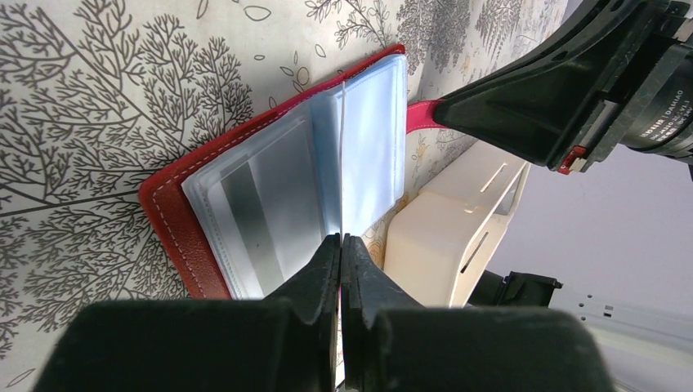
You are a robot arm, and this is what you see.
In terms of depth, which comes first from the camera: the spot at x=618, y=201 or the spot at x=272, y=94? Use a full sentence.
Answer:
For the spot at x=618, y=201 versus the spot at x=272, y=94, closer to the camera is the spot at x=272, y=94.
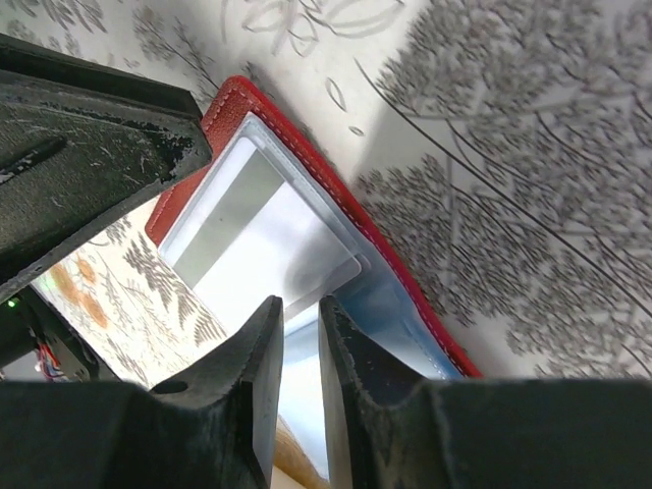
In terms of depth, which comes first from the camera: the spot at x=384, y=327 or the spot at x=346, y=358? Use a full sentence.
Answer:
For the spot at x=384, y=327 versus the spot at x=346, y=358, closer to the camera is the spot at x=346, y=358.
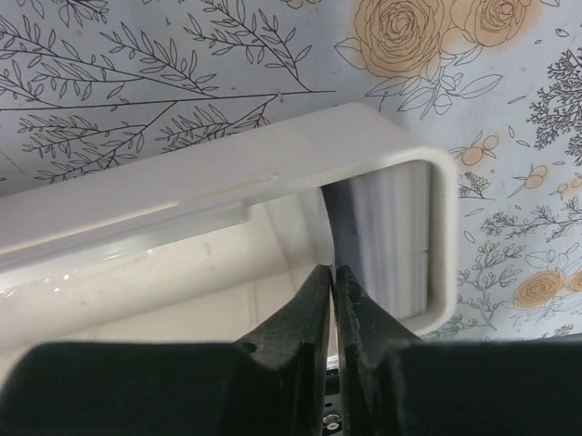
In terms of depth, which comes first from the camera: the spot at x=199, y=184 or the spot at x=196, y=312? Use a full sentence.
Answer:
For the spot at x=199, y=184 versus the spot at x=196, y=312, closer to the camera is the spot at x=199, y=184.
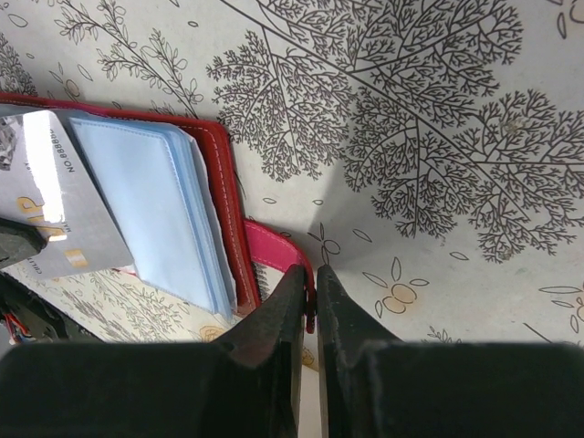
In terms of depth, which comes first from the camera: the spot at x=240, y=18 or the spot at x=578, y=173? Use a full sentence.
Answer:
For the spot at x=240, y=18 versus the spot at x=578, y=173, closer to the camera is the spot at x=578, y=173.
